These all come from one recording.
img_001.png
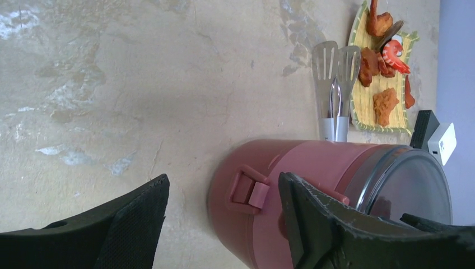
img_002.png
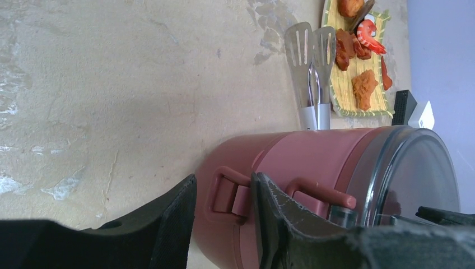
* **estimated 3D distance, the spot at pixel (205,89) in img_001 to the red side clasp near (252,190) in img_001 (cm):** 13.5
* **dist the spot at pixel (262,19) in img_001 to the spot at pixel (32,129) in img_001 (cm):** 27.3
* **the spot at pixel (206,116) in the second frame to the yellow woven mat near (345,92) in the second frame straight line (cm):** 27.8
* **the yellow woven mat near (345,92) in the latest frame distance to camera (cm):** 42.0
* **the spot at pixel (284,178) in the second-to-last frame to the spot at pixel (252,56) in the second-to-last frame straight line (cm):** 21.5
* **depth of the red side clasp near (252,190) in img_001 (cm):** 19.1
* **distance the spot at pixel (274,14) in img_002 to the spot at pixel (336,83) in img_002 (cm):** 15.7
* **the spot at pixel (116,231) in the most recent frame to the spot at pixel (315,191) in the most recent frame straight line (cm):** 8.7
